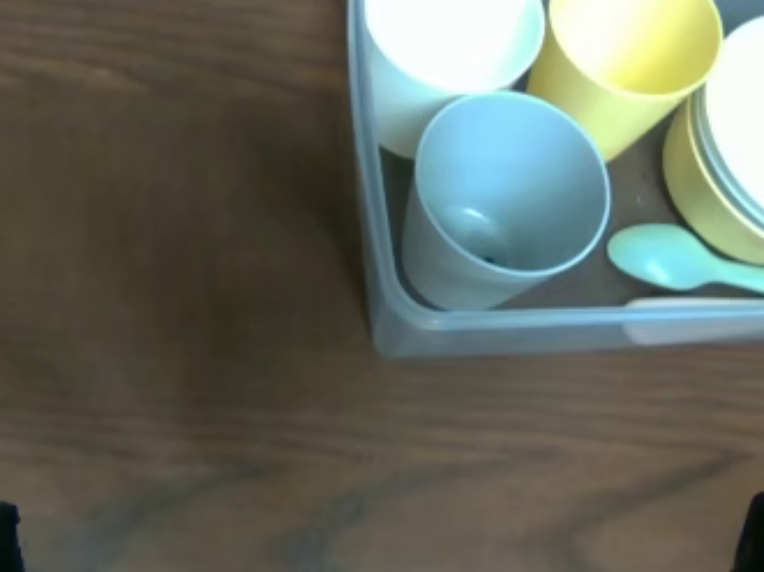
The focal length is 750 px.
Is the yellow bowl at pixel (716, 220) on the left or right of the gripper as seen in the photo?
Right.

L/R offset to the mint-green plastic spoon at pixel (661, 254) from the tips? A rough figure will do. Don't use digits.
Right by fourteen centimetres.

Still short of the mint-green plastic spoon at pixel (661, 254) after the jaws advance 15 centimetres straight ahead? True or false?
True.

